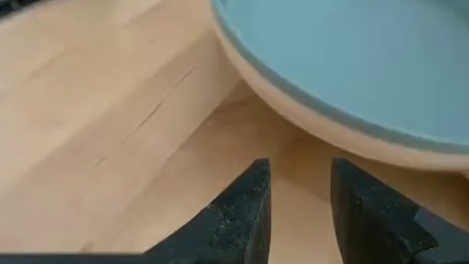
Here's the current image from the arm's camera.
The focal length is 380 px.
how much the gripper must go left-right, up-down and front-back for touching the teal plate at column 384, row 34? Answer: That's 60 mm to the right, 15 mm up and 138 mm forward.
